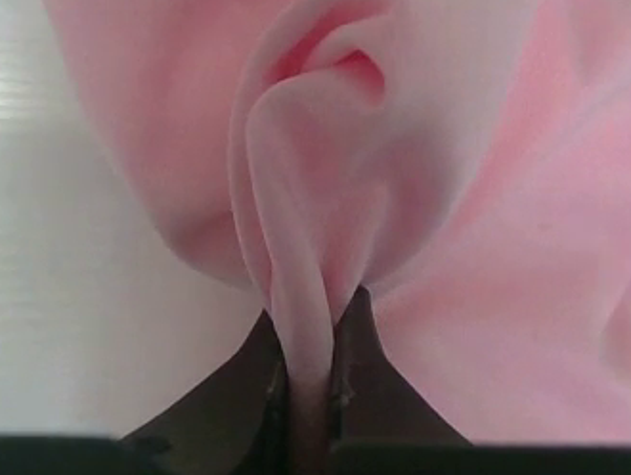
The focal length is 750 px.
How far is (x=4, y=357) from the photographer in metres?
0.202

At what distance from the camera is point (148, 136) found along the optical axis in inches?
6.61

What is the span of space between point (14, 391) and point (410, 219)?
0.122 meters

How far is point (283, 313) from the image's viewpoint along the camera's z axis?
0.125m

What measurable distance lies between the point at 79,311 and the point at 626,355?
168 millimetres

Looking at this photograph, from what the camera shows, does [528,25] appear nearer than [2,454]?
No

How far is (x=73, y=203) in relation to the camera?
198mm

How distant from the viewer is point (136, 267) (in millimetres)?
207

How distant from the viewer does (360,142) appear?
13.8cm

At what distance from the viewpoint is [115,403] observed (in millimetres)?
214

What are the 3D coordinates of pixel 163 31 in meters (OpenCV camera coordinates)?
(-0.034, -0.046, 0.167)

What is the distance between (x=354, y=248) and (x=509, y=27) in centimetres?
6.5

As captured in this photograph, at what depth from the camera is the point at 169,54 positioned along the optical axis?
0.551ft

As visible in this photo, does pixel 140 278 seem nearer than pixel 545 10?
No

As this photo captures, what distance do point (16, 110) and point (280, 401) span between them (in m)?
0.130

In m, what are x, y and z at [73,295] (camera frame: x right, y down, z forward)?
(-0.064, 0.015, 0.203)

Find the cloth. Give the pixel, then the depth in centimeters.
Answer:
(469, 152), 15.2 centimeters

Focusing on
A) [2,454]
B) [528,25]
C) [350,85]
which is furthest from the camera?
[528,25]
